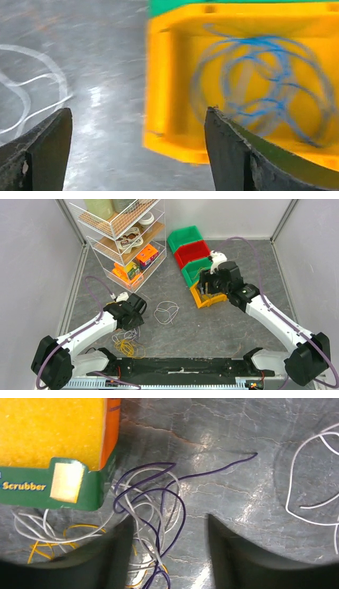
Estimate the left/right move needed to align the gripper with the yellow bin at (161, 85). Right 0.8 in.
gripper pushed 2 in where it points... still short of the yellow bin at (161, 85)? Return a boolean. True
